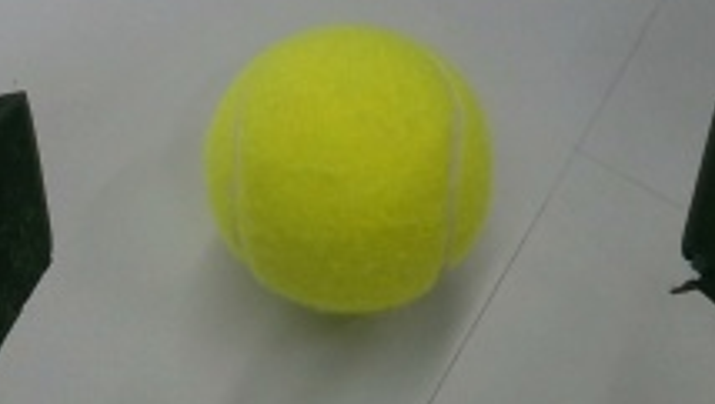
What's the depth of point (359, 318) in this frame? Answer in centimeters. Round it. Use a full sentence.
Relative to the camera, point (359, 318) sits at a depth of 19 centimeters.
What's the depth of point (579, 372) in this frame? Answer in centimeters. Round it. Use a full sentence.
Relative to the camera, point (579, 372) sits at a depth of 19 centimeters.
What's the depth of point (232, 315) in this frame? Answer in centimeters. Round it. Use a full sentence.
Relative to the camera, point (232, 315) sits at a depth of 18 centimeters.
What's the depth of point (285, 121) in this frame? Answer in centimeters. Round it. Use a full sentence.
Relative to the camera, point (285, 121) sits at a depth of 14 centimeters.
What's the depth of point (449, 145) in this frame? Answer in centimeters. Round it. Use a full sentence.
Relative to the camera, point (449, 145) sits at a depth of 15 centimeters.
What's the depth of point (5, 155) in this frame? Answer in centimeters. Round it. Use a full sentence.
Relative to the camera, point (5, 155) sits at a depth of 8 centimeters.
